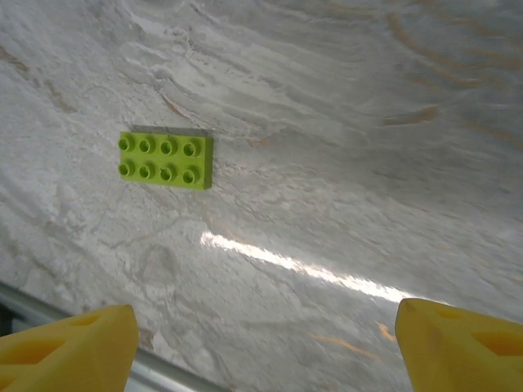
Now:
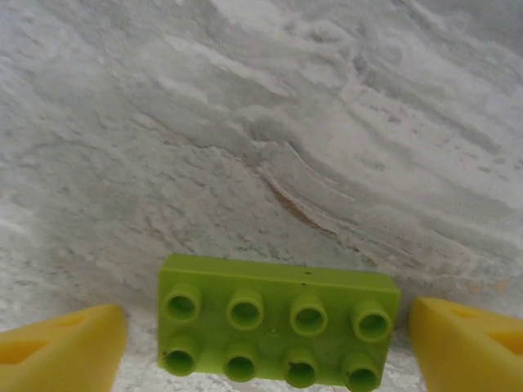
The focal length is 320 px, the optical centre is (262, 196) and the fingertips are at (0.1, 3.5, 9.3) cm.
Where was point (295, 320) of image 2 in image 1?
[160, 147]
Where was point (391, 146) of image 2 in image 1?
[206, 75]
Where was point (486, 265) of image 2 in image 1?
[255, 130]
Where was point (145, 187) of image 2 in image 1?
[122, 103]
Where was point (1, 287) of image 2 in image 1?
[75, 151]
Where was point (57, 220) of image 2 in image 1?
[93, 120]
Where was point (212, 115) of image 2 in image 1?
[142, 70]
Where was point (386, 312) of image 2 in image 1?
[192, 143]
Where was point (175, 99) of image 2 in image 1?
[130, 65]
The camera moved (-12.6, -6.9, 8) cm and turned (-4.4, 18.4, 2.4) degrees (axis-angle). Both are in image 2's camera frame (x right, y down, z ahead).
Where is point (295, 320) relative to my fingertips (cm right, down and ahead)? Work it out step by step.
Same point in image 1: (160, 147)
Lens distortion: small
Corrected for the turn = (160, 147) rotated by (4.4, -18.4, -2.4) degrees = (23, 118)
Disparity in x = 23 − 295 = -272 px
Pixels from centre = 23 − 262 = -239 px
Depth = (focal length × move right − pixels from centre × move ahead) ÷ disparity = (320 × (-12.6) − (-239) × 8) ÷ (-272) = (-4032 − (-1912)) ÷ (-272) = -2120 ÷ (-272) = 7.8 cm
Right of the camera = (x − centre x) × depth ÷ focal length = (295 − 262) × 7.8 ÷ 320 = 0.8 cm
Down from the camera = (y − centre y) × depth ÷ focal length = (320 − 196) × 7.8 ÷ 320 = 3.0 cm
Offset = (right, down, depth) − fingertips = (0.8, 3.0, 7.8) − (0.1, 3.5, 9.3) = (0.7, -0.5, -1.5) cm
Between the fingers? maybe
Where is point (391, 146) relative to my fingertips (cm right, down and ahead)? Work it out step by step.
Same point in image 1: (206, 75)
Lens distortion: small
Corrected for the turn = (206, 75) rotated by (4.4, -18.4, -2.4) degrees = (78, 34)
Disparity in x = 78 − 391 = -313 px
Pixels from centre = 78 − 262 = -184 px
Depth = (focal length × move right − pixels from centre × move ahead) ÷ disparity = (320 × (-12.6) − (-184) × 8) ÷ (-313) = (-4032 − (-1472)) ÷ (-313) = -2560 ÷ (-313) = 8.2 cm
Right of the camera = (x − centre x) × depth ÷ focal length = (391 − 262) × 8.2 ÷ 320 = 3.3 cm
Down from the camera = (y − centre y) × depth ÷ focal length = (146 − 196) × 8.2 ÷ 320 = -1.3 cm
Offset = (right, down, depth) − fingertips = (3.3, -1.3, 8.2) − (0.1, 3.5, 9.3) = (3.2, -4.8, -1.1) cm
Between the fingers? no
